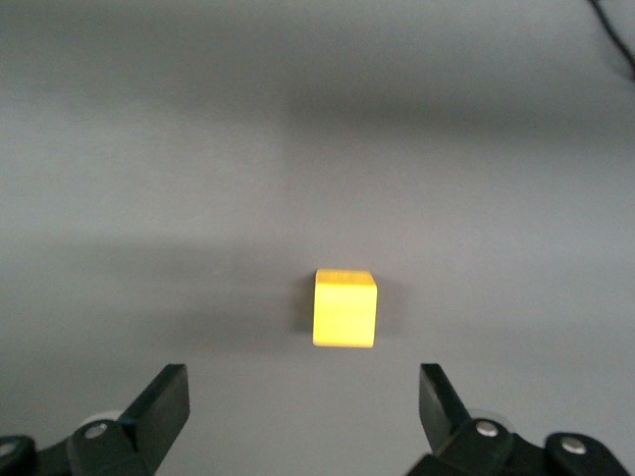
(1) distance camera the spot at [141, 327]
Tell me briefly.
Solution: From where the picture was taken, the spot at [141, 327] is about 371 millimeters away.
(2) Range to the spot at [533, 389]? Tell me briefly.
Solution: The camera sees the spot at [533, 389] at a depth of 384 millimeters.
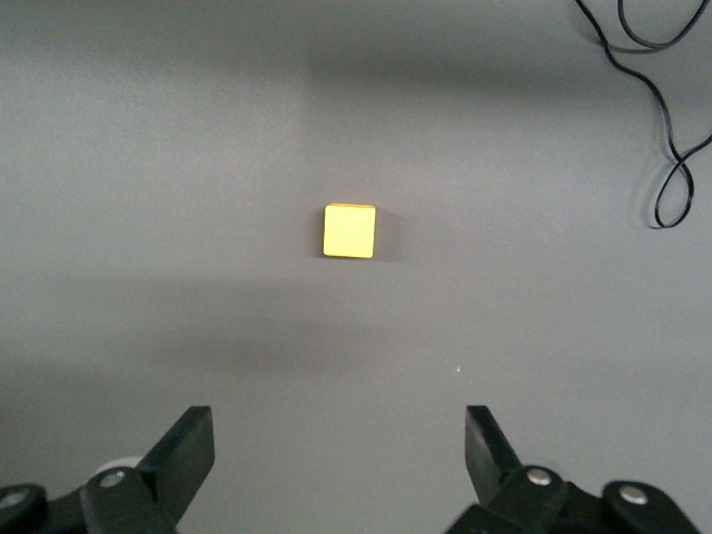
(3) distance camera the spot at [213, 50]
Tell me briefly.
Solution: From where the picture was taken, the spot at [213, 50] is about 454 millimeters away.
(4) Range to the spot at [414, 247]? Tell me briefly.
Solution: The camera sees the spot at [414, 247] at a depth of 489 millimeters.
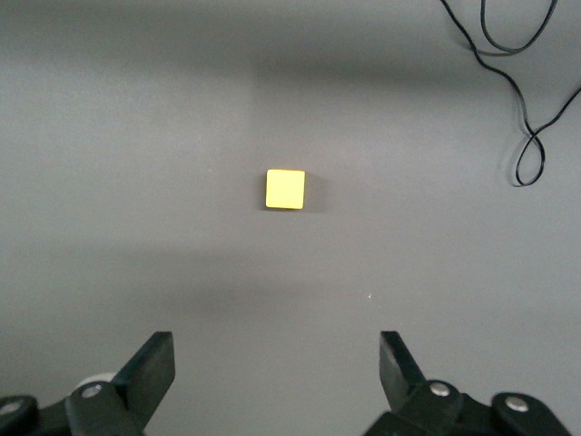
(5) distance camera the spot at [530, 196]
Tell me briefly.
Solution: From where the picture was taken, the spot at [530, 196] is about 519 millimeters away.
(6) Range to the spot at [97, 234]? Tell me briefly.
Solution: The camera sees the spot at [97, 234] at a depth of 545 millimeters.
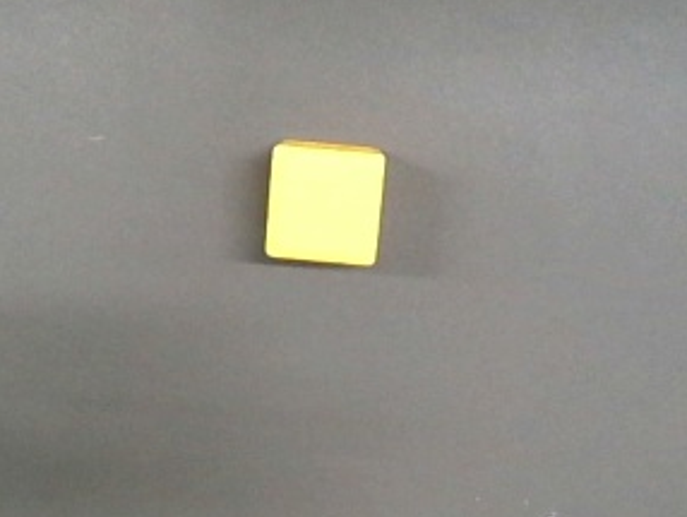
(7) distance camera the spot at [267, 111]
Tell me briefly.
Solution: From where the picture was taken, the spot at [267, 111] is about 465 millimeters away.
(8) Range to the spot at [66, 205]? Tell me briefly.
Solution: The camera sees the spot at [66, 205] at a depth of 469 millimeters.
